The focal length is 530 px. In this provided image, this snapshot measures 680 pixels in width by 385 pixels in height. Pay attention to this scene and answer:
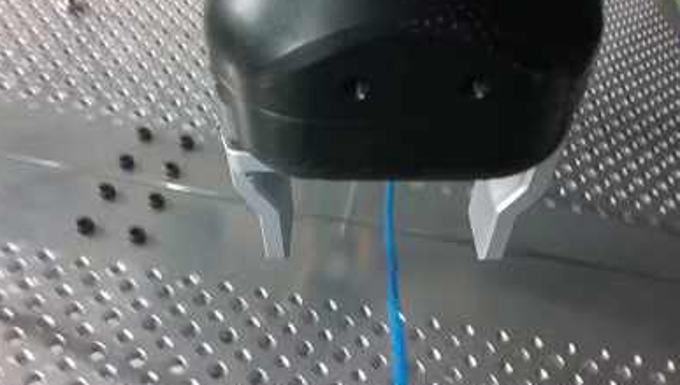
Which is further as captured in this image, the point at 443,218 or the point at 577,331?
the point at 443,218

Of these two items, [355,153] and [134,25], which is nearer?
[355,153]

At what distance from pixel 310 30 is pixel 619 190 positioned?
1.351ft

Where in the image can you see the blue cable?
(396,324)

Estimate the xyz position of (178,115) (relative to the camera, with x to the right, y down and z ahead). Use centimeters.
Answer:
(-12.1, -5.8, 40.5)

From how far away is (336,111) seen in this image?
0.080 meters

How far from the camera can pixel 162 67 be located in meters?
0.446

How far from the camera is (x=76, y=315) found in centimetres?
27.3

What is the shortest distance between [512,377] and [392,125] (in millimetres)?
245

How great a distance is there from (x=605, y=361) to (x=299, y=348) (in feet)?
0.574

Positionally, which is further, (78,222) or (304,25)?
(78,222)

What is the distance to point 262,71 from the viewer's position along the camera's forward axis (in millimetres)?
77

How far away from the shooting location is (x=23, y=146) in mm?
355

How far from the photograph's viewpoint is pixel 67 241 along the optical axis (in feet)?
1.002

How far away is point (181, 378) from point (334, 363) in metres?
0.076

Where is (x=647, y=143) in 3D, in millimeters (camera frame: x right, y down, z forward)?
(270, -43, 472)

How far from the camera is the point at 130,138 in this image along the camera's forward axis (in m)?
0.378

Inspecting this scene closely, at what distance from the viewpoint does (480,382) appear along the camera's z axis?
279 millimetres
